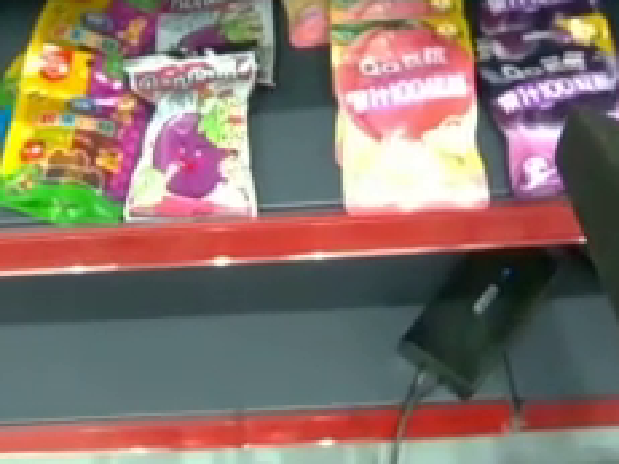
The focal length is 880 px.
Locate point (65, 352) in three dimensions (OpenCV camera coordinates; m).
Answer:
(-0.286, 0.144, 1.005)

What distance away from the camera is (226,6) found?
2.507 feet

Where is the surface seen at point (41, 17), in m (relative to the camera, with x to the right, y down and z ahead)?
(-0.238, -0.189, 0.743)

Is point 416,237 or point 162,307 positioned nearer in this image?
point 416,237

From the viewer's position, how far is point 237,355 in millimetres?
1013

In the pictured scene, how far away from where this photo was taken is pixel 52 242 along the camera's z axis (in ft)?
2.22

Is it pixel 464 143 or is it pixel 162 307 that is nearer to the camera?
pixel 464 143

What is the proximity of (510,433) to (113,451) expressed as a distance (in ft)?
1.51

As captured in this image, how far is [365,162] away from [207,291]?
15.72 inches

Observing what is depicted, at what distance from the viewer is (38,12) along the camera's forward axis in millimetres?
762

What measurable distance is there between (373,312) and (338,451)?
170 millimetres

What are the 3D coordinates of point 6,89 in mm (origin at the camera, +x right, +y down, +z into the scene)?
(-263, -122, 726)

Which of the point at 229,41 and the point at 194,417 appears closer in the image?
the point at 229,41

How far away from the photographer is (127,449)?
1009 mm

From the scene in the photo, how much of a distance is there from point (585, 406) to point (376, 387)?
23.1 centimetres

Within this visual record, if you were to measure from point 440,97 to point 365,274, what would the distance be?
1.263 feet

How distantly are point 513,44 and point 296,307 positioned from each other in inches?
16.51

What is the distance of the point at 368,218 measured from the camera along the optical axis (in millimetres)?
690

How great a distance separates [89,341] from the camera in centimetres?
101.1

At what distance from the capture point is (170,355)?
1009 mm

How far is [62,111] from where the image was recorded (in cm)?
70.5
